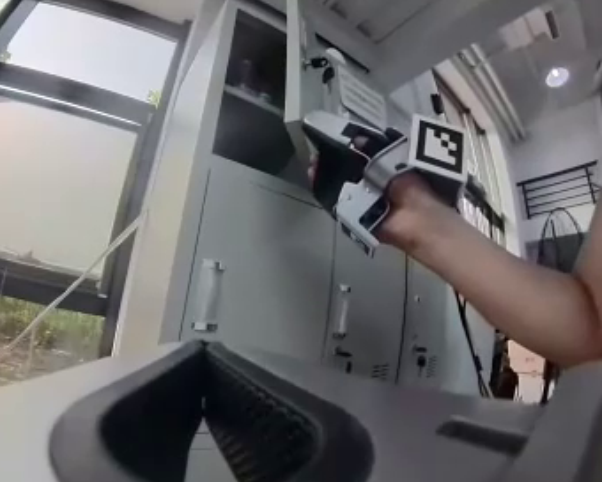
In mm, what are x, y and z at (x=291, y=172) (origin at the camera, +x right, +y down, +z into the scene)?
(-20, -177, 698)

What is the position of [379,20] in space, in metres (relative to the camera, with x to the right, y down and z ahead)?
(0.640, -1.416, 1.537)

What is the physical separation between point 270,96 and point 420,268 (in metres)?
0.659

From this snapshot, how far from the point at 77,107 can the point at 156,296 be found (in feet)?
3.455

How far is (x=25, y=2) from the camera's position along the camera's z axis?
20.92 inches

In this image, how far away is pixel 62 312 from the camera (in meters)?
0.782

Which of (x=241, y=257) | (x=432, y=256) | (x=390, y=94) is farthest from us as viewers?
(x=390, y=94)

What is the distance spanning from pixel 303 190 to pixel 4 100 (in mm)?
1353

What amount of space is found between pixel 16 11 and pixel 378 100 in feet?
5.500

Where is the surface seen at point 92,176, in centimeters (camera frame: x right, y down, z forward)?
(-86.7, -27.4, 87.7)

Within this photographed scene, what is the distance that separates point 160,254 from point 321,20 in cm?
166.1

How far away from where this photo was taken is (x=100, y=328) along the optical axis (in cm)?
86.8

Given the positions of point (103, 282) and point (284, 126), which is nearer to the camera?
point (284, 126)

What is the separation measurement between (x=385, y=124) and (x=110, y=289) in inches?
42.93

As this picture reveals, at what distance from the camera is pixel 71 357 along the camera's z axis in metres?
0.801

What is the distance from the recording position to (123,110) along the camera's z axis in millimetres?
905

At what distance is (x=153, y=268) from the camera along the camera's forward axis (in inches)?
17.48

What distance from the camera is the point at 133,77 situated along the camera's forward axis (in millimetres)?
986

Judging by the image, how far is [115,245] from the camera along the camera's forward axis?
2.071 feet

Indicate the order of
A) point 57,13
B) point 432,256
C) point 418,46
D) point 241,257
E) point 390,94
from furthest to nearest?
point 390,94, point 418,46, point 57,13, point 241,257, point 432,256

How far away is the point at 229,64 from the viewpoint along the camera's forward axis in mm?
621

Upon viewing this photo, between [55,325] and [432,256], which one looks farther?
[55,325]

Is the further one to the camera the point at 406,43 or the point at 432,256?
the point at 406,43
